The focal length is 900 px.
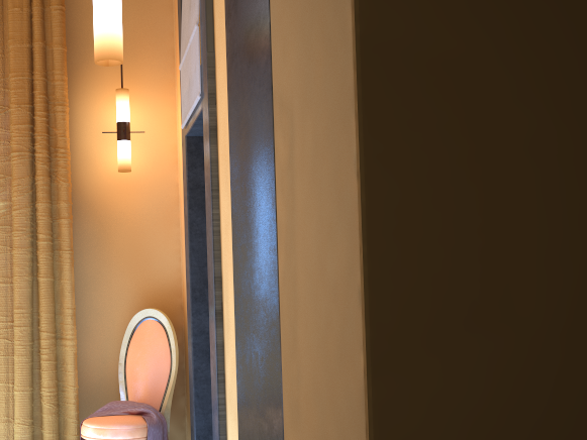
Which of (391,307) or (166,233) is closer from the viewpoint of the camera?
(391,307)

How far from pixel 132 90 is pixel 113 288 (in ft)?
4.36

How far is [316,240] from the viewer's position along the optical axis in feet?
4.79

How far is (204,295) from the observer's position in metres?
5.16

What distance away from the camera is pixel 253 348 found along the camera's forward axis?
205cm

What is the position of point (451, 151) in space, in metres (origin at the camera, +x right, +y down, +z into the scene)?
(0.21, -0.09, 1.26)

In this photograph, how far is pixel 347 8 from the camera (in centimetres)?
127

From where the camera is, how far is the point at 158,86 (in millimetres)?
6007

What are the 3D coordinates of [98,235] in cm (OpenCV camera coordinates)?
(-129, 10, 585)

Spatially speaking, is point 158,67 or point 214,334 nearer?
point 214,334

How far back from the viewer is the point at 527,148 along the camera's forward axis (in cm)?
129

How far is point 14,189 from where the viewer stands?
5.54m

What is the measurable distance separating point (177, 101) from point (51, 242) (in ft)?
4.21

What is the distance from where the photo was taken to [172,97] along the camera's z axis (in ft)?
19.8

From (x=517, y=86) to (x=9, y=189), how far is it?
15.8 ft

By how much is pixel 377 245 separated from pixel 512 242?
0.19 m

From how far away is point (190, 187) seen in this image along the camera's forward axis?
17.0ft

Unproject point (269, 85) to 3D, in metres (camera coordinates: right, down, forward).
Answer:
(-0.05, -0.27, 1.81)

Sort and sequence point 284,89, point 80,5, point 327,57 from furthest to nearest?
point 80,5, point 284,89, point 327,57

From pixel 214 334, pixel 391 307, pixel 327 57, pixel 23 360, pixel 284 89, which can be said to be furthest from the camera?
pixel 23 360

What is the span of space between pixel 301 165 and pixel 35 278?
4398 millimetres

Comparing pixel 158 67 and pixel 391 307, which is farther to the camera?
pixel 158 67

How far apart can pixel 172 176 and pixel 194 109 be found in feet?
4.37
